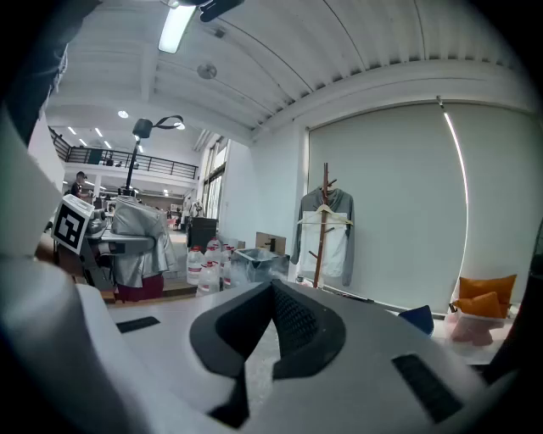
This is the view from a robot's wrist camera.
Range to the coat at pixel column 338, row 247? 91 centimeters
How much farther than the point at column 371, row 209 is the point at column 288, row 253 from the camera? 45 centimeters
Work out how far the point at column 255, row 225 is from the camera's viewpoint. 204 centimeters
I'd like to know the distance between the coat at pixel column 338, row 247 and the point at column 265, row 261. 67 centimeters
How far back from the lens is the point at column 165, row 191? 525 centimeters
